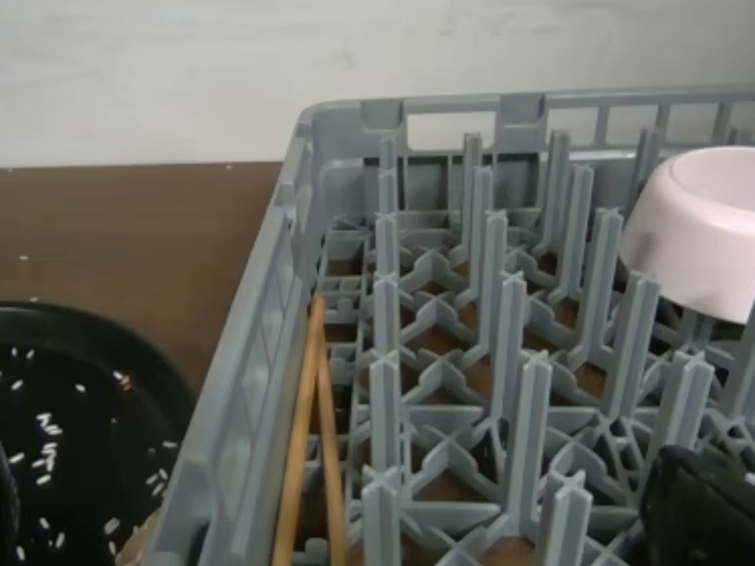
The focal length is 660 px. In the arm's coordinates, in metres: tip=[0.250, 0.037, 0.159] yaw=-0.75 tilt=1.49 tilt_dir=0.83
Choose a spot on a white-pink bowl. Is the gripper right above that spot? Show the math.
White-pink bowl: at (743, 209)
Going straight down, the gripper lands: below the image
Gap right in the image ≈ 0.190 m
Gap up in the image ≈ 0.204 m
Image right, in the arm's axes = (cos(yaw), sin(yaw)) = (cos(-0.75), sin(-0.75)) = (0.732, -0.682)
Image up, in the arm's axes = (-sin(yaw), cos(yaw)) = (0.682, 0.732)
Move = gap right × image right + gap up × image up = 0.190 × (0.732, -0.682) + 0.204 × (0.682, 0.732) = (0.278, 0.020) m
New position = tip + move = (0.250, 0.037) + (0.278, 0.020) = (0.528, 0.057) m
Distance to move = √(0.278² + 0.020²) = 0.279 m
Lined up (within 0.02 m)? 0.279 ≥ 0.02, so no
